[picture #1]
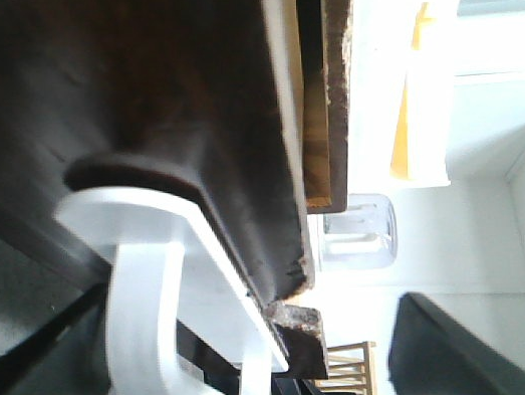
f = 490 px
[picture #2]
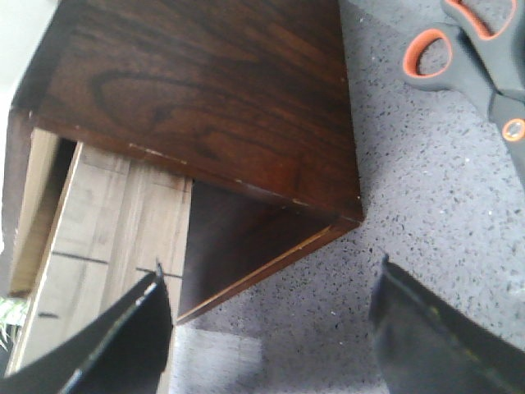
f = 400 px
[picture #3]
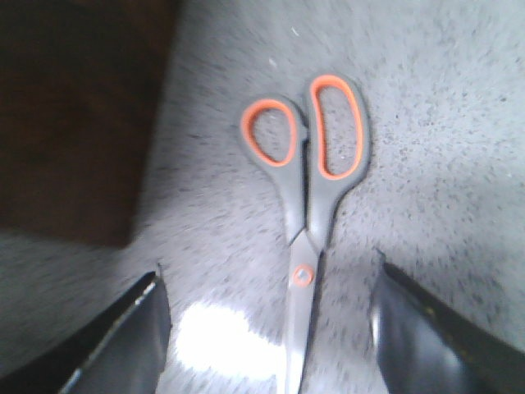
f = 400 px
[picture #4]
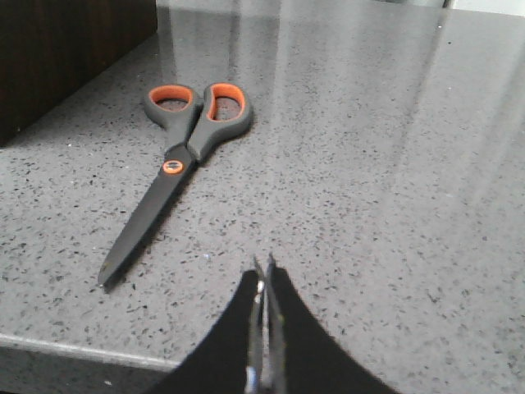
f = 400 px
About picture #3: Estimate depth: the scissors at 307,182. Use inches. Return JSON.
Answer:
{"answer_in": 9.4}
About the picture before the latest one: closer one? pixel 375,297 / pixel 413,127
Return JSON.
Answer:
{"answer": "pixel 375,297"}
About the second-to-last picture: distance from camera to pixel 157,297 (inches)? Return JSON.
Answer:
{"answer_in": 4.1}
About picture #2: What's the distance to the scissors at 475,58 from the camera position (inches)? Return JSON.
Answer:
{"answer_in": 8.5}
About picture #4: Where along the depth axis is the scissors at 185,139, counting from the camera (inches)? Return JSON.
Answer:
{"answer_in": 9.7}
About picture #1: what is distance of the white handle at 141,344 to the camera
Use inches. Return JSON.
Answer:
{"answer_in": 4.3}
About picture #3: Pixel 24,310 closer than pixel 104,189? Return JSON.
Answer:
{"answer": false}
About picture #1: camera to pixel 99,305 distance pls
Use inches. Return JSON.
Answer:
{"answer_in": 4.0}
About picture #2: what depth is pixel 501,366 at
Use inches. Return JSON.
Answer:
{"answer_in": 2.5}
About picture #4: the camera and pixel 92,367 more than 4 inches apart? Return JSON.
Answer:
{"answer": true}
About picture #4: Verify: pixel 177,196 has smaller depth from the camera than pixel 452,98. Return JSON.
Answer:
{"answer": true}
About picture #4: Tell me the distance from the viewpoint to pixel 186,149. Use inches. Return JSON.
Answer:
{"answer_in": 9.4}
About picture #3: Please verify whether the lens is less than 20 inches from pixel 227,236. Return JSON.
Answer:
{"answer": true}
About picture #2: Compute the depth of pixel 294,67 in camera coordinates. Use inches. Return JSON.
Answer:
{"answer_in": 11.9}
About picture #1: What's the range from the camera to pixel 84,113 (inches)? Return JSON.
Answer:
{"answer_in": 3.1}
